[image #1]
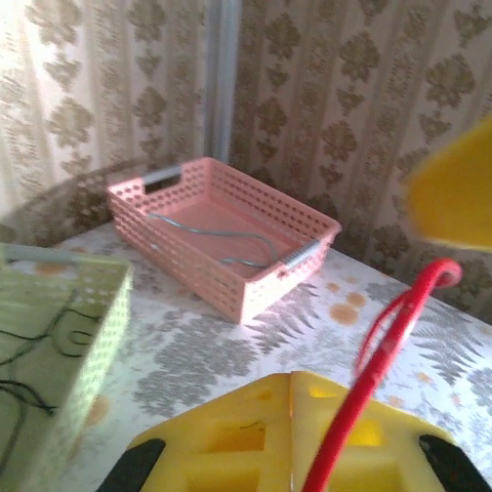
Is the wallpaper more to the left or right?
Right.
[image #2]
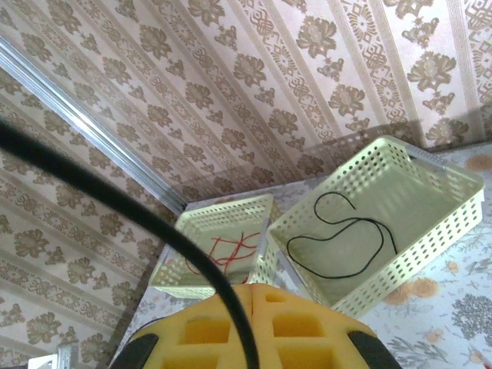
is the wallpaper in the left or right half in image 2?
Left.
